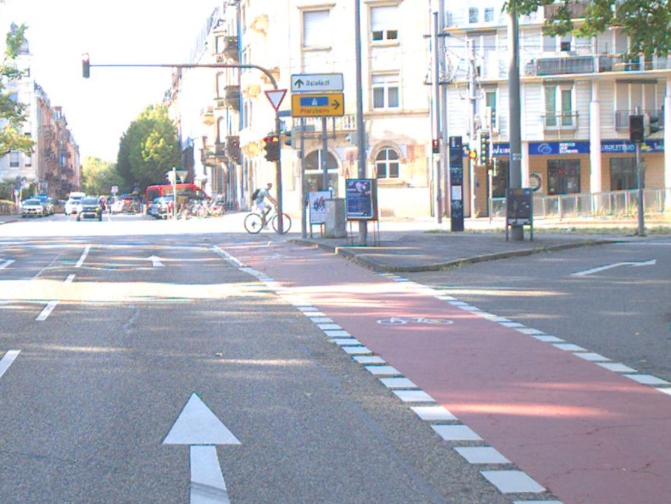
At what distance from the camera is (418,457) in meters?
7.83

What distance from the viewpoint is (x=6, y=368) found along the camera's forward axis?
11050mm

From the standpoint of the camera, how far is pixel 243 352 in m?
12.3

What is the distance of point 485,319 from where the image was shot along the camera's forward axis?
606 inches

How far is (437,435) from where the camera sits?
332 inches

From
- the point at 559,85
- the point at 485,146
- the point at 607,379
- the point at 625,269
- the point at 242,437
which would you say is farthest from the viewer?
the point at 559,85

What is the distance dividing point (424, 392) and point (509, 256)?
17.8 m

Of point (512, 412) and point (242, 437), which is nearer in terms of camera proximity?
point (242, 437)

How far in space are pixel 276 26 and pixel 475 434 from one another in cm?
6942

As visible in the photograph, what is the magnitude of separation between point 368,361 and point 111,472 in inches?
189

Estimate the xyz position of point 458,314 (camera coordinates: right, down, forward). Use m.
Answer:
(1.45, 0.71, 15.96)

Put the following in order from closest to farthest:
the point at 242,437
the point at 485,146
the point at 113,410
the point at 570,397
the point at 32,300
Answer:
the point at 242,437
the point at 113,410
the point at 570,397
the point at 32,300
the point at 485,146

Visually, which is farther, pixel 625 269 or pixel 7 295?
pixel 625 269

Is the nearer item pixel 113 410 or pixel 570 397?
pixel 113 410

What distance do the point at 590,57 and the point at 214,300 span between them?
55.7m

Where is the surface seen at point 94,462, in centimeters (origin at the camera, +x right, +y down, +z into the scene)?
(-135, 113, 733)

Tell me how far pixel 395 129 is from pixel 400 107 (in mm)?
1181

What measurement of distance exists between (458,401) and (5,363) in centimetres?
411

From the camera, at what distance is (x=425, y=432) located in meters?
8.48

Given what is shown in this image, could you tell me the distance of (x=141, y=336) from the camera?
13691 mm

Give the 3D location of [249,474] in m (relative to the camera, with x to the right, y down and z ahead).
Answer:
(-0.47, 1.14, 7.09)

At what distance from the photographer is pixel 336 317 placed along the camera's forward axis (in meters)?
15.6

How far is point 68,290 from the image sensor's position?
778 inches
